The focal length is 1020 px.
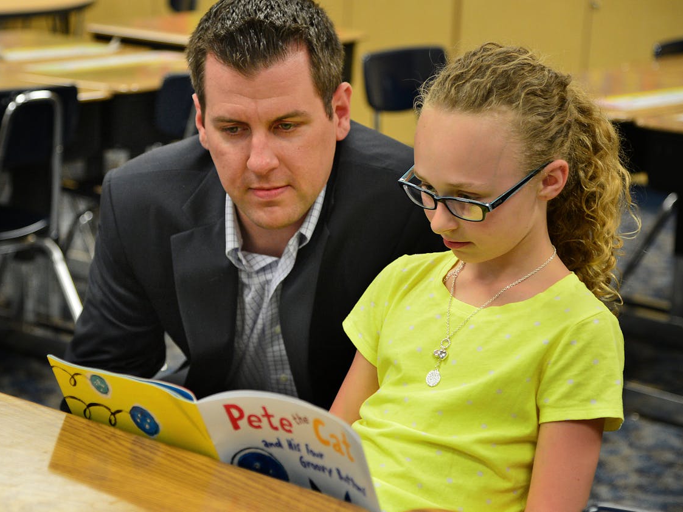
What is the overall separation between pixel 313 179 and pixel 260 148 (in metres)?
0.11

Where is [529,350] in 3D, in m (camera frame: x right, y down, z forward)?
(0.21, 0.11, 1.14)

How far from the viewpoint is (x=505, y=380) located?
1145mm

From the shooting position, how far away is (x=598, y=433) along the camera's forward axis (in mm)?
1106

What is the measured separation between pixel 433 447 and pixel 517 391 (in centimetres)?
12

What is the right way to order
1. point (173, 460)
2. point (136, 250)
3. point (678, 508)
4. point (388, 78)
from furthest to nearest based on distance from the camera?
point (388, 78)
point (678, 508)
point (136, 250)
point (173, 460)

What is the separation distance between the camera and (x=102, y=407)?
1146 millimetres

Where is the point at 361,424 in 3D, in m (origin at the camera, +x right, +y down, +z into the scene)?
(0.03, 0.21, 1.27)

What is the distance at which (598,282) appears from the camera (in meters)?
1.28

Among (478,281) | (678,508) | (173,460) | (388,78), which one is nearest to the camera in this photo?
(173,460)

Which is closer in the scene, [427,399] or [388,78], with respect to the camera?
[427,399]

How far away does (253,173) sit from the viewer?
140 centimetres

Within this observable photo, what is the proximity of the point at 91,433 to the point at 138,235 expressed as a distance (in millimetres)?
558

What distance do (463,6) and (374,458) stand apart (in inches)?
213

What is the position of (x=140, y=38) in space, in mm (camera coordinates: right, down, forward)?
(-890, -964, 4495)

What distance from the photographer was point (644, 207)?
5.32 metres

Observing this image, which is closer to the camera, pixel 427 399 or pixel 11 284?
pixel 427 399

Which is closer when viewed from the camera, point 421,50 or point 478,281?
point 478,281

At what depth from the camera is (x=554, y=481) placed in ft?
3.56

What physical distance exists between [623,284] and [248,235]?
2571 millimetres

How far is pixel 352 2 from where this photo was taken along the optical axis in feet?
21.2

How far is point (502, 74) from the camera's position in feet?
3.84

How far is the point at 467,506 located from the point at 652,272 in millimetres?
3317
